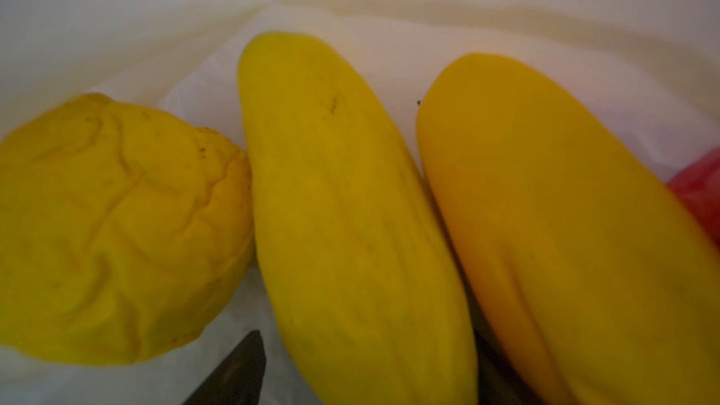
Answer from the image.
The end effector reaches the orange fruit near (x=580, y=246) with its fingertips after moving 52 mm to the right, 48 mm up and 10 mm back.
The straight-line distance between the gripper tips and the long yellow fruit near (x=346, y=225) is 51 mm.
Laterally, the wrinkled round yellow fruit near (x=102, y=229) lies away from the gripper tips by 59 mm to the left.
